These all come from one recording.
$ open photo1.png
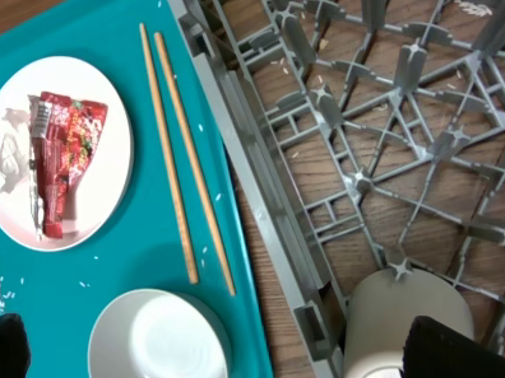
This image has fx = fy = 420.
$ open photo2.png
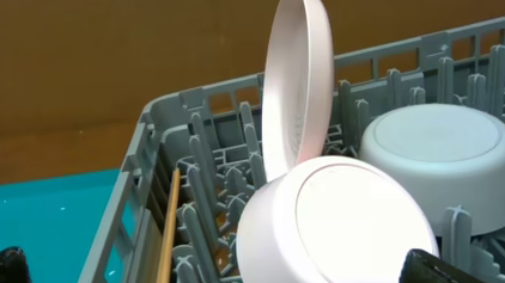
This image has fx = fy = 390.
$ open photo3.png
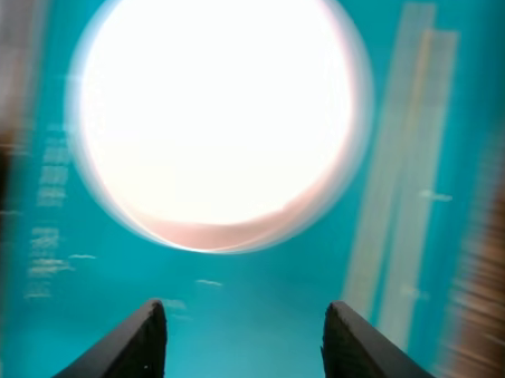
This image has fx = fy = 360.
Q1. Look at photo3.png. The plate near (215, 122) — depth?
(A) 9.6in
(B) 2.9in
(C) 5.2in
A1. (A)

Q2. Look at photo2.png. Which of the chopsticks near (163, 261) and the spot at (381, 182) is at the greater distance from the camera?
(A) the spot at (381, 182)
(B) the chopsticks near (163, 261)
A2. (B)

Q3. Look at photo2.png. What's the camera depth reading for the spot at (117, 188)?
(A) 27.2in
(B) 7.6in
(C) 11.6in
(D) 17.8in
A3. (C)

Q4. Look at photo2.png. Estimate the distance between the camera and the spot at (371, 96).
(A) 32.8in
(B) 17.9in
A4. (B)

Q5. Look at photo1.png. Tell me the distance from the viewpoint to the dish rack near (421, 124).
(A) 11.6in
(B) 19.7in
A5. (A)

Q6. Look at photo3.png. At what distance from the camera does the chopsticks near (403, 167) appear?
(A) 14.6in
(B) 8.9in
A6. (B)

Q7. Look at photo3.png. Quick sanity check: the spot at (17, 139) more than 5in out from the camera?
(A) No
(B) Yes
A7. (B)

